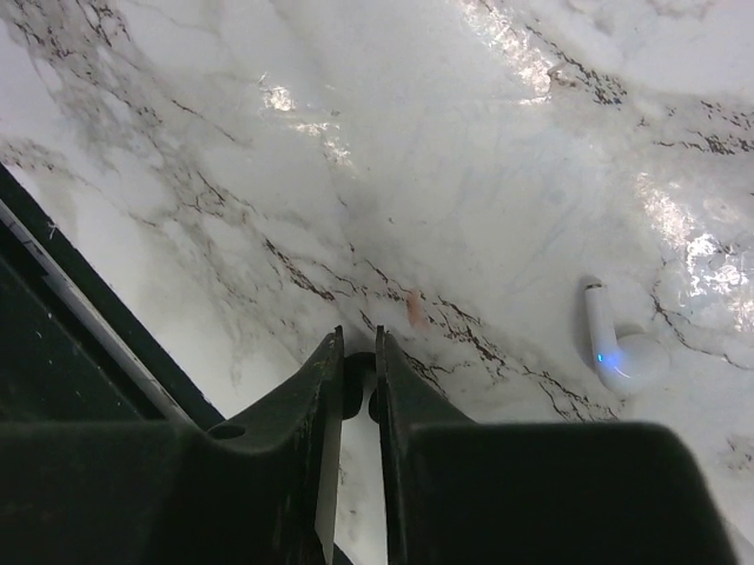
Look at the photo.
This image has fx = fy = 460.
From the camera, how far is the white earbud? A rough figure will do. Answer: 0.12 metres
Where does the white earbud sit laterally compared with the fingertips? A rough figure will do. Answer: Right by 0.07 metres
